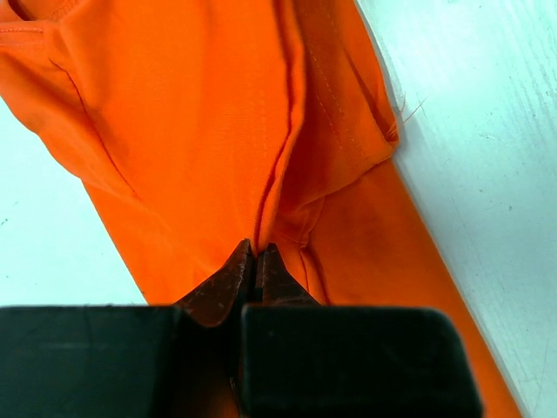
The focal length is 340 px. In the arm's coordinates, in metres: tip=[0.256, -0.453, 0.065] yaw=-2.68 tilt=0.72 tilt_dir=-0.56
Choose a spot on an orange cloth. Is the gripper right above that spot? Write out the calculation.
Orange cloth: at (215, 124)
Where the gripper would land: (288, 227)
Error right in the picture: about -0.043 m
Error up in the picture: about 0.051 m
Picture right, in the arm's axes = (cos(yaw), sin(yaw)) = (cos(-2.68), sin(-2.68)) = (-0.895, -0.445)
Picture up, in the arm's axes = (-sin(yaw), cos(yaw)) = (0.445, -0.895)
Move = error right * picture right + error up * picture up = -0.043 * (-0.895, -0.445) + 0.051 * (0.445, -0.895) = (0.061, -0.027) m
New position = tip + move = (0.256, -0.453) + (0.061, -0.027) = (0.317, -0.480) m
Length of the move = sqrt(0.061^2 + (-0.027)^2) = 0.067 m
Lined up (within 0.02 m)? 0.067 >= 0.02, so no
